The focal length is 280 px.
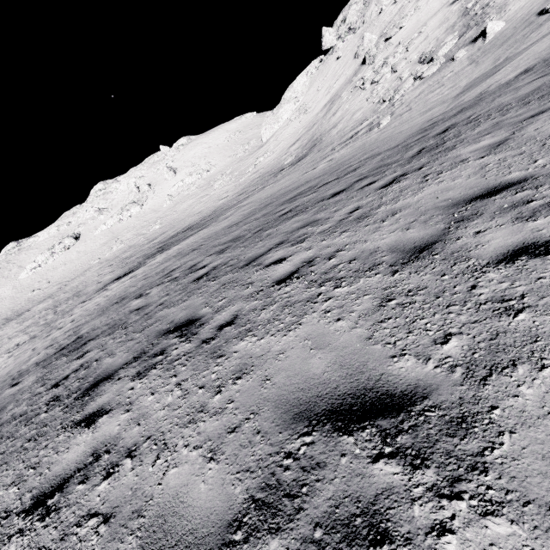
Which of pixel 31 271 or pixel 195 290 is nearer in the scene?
pixel 195 290

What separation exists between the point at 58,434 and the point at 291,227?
6.60 meters

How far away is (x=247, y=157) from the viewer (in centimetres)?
4884

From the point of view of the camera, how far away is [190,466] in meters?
2.44

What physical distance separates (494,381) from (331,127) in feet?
105

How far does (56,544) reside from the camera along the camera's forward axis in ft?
7.88

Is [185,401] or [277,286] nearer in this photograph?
[185,401]

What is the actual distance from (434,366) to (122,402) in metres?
4.02

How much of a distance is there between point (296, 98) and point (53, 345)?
51979mm

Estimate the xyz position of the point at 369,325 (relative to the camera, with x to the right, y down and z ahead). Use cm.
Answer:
(100, 54, 293)

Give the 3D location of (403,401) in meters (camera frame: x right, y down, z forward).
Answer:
(0.95, 0.94, 2.04)

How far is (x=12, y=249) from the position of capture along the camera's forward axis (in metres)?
65.7

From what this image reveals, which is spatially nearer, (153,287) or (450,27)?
(153,287)

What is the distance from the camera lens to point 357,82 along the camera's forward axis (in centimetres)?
2948

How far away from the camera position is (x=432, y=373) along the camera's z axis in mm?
2127

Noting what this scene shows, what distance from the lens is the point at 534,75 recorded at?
9.26 meters

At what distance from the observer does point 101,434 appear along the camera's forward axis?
350 cm

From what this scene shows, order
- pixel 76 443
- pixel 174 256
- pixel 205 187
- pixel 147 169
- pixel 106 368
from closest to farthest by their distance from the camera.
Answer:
1. pixel 76 443
2. pixel 106 368
3. pixel 174 256
4. pixel 205 187
5. pixel 147 169

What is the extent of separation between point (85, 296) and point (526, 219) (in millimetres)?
31099

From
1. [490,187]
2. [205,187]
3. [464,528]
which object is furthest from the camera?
[205,187]

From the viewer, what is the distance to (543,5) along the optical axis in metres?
13.6

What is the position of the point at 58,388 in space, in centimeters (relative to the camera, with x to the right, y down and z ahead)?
(-465, 245, 591)

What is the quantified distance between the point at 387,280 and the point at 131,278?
18.8m
